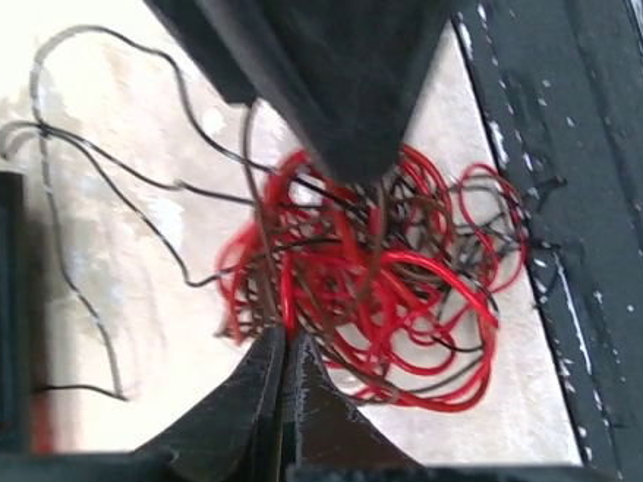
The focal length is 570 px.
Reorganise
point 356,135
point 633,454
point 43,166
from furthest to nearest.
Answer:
point 43,166, point 633,454, point 356,135

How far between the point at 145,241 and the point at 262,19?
20.2 cm

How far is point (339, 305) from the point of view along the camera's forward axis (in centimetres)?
20.5

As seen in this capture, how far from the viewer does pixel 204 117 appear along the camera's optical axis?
250 millimetres

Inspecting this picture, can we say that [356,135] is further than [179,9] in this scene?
No

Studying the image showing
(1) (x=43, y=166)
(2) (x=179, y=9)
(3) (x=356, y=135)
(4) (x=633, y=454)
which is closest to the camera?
(3) (x=356, y=135)

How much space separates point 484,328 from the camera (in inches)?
8.62

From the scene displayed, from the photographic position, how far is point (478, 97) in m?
0.228

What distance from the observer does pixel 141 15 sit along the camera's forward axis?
256 millimetres

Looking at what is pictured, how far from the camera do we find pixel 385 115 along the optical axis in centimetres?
8.8

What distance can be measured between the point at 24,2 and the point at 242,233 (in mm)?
155

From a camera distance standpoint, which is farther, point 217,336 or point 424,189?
point 217,336

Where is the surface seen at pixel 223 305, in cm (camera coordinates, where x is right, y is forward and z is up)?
(-4.3, 24.8, -2.8)

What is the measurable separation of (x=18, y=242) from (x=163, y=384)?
0.283 feet

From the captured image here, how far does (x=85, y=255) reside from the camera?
26.1 centimetres

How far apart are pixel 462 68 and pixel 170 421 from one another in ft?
0.642

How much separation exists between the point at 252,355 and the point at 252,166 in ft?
0.446

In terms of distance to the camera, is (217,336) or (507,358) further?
(217,336)

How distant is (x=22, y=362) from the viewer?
237mm

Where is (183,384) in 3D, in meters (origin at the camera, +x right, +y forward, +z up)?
(-0.061, 0.252, -0.064)

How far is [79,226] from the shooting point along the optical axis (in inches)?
10.30

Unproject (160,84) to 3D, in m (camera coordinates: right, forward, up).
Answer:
(-0.072, 0.254, 0.070)

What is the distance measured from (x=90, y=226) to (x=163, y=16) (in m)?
0.173
